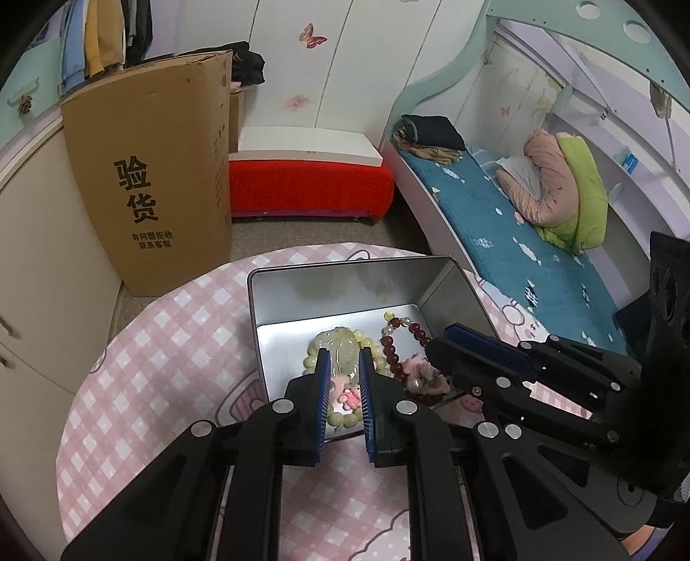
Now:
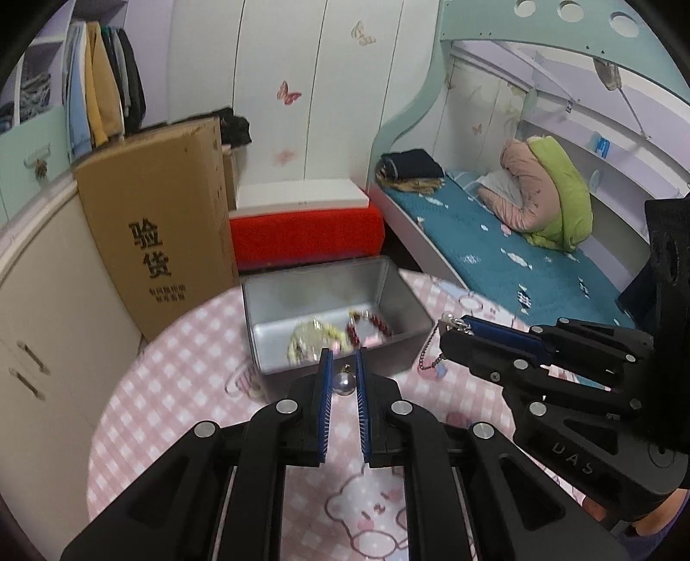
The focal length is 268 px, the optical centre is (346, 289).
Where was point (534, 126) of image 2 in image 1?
[564, 122]
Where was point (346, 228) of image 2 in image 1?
[353, 186]
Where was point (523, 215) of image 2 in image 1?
[539, 207]
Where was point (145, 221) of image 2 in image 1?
[133, 159]
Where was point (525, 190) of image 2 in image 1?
[546, 183]
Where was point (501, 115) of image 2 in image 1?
[532, 103]
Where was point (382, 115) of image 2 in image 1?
[409, 76]
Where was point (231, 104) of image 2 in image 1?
[248, 39]
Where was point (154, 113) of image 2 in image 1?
[160, 44]
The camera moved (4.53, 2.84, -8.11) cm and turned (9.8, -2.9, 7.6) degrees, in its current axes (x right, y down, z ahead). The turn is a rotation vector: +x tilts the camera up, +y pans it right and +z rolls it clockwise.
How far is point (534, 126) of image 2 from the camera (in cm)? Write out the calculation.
In image 1: (564, 122)
Lens distortion: too large to triangulate
Depth: about 128.5 cm
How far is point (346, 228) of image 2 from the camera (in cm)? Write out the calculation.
In image 1: (353, 186)
Lens distortion: small
Corrected for the turn = (353, 186) rotated by (-9.8, 2.9, -7.6) degrees = (356, 235)
Parallax in x = 356 - 346 = 10 px
Pixels from centre = 356 - 346 = 10 px
Depth = (focal length * move right - pixels from centre * move ahead) / parallax = (268 * 4.53 - 10 * (-8.11)) / 10 = (1214.04 - (-81.1)) / 10 = 1295.14 / 10 = 129.5 cm
